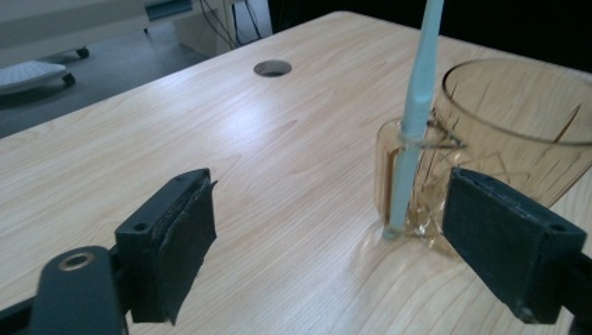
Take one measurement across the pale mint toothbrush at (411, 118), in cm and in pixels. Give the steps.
Actual span: about 1.0 cm
Opposite edges: (403, 117), (425, 121)
Span in pixels = sqrt((425 - 403)^2 + (121 - 117)^2) = 22 px
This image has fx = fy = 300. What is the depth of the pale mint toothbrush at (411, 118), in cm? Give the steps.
Distance = focal length * actual span / span in pixels = 300 * 1.0 / 22 = 13.6 cm
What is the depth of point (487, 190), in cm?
8.0
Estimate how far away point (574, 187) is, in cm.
23.3
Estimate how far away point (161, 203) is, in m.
0.075
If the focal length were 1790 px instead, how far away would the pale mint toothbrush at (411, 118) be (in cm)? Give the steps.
Distance = focal length * actual span / span in pixels = 1790 * 1.0 / 22 = 81.4 cm
